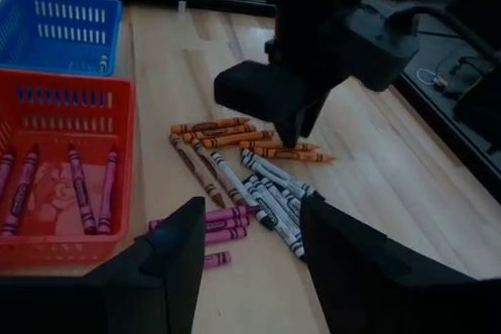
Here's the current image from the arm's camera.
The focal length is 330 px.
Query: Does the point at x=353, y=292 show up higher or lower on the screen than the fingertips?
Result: Lower
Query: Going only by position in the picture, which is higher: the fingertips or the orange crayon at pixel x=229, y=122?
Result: The orange crayon at pixel x=229, y=122
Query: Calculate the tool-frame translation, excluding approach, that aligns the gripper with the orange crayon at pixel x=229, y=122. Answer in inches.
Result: Left by 0.2 in, then down by 1.4 in
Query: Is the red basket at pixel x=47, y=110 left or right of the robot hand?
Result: Left
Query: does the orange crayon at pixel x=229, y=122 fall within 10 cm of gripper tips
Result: No
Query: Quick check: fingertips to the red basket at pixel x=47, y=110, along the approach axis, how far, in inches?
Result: About 7.0 in
